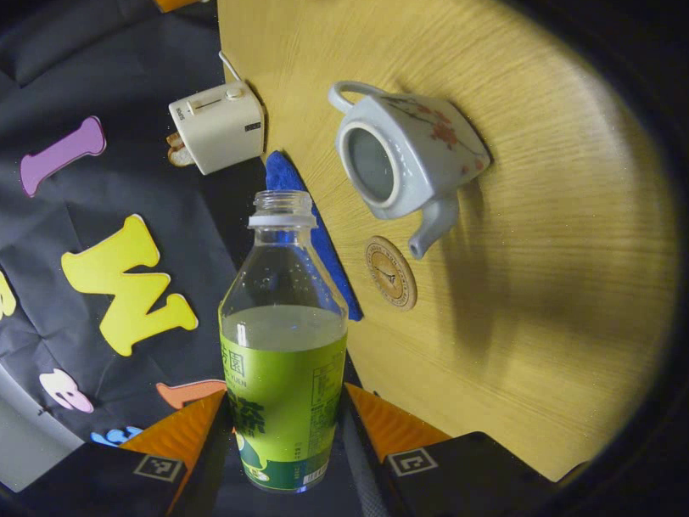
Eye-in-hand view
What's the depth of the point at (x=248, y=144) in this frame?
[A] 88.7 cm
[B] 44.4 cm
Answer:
B
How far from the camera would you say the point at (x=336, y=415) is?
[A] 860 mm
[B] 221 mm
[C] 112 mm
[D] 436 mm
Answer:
C
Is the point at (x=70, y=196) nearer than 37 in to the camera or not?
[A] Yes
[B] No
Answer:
A
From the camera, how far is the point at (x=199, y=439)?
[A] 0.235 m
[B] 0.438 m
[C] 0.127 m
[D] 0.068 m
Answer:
D
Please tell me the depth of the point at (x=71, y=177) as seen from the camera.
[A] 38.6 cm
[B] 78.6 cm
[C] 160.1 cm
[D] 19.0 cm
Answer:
A
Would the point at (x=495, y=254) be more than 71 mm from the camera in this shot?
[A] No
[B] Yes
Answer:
B
